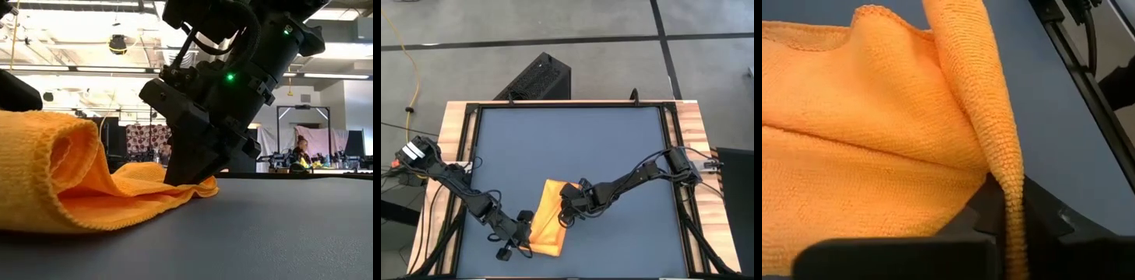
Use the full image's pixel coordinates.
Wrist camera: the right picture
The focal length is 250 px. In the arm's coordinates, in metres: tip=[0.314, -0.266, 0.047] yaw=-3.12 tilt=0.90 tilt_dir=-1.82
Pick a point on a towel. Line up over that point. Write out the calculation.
Towel: pixel (1002, 182)
Spot straight below the gripper: (981, 208)
Gap right in the image: about -0.009 m (as if seen from straight overhead; perspective puts the point's pixel right of the landing spot)
Gap up in the image: about -0.006 m (as if seen from straight overhead; perspective puts the point's pixel above the landing spot)
Image right, in the arm's axes = (cos(yaw), sin(yaw)) = (cos(-3.12), sin(-3.12)) = (-1.000, -0.022)
Image up, in the arm's axes = (-sin(yaw), cos(yaw)) = (0.022, -1.000)
Move = gap right * image right + gap up * image up = -0.009 * (-1.000, -0.022) + (-0.006) * (0.022, -1.000) = (0.009, 0.006) m
Goal = tip + move = (0.314, -0.266) + (0.009, 0.006) = (0.323, -0.260) m
Distance to move = sqrt(0.009^2 + 0.006^2) = 0.011 m
Lined up before the move (within 0.02 m)? 0.011 < 0.02, so yes
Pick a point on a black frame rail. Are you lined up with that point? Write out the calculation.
Black frame rail: pixel (1100, 101)
Spot straight below the gripper: (981, 208)
Gap right in the image: about 0.097 m
Gap up in the image: about 0.091 m
Image right, in the arm's axes = (cos(yaw), sin(yaw)) = (cos(-3.12), sin(-3.12)) = (-1.000, -0.022)
Image up, in the arm's axes = (-sin(yaw), cos(yaw)) = (0.022, -1.000)
Move = gap right * image right + gap up * image up = 0.097 * (-1.000, -0.022) + 0.091 * (0.022, -1.000) = (-0.095, -0.093) m
Goal = tip + move = (0.314, -0.266) + (-0.095, -0.093) = (0.219, -0.359) m
Distance to move = sqrt((-0.095)^2 + (-0.093)^2) = 0.133 m
Lined up (within 0.02 m)? 0.133 >= 0.02, so no
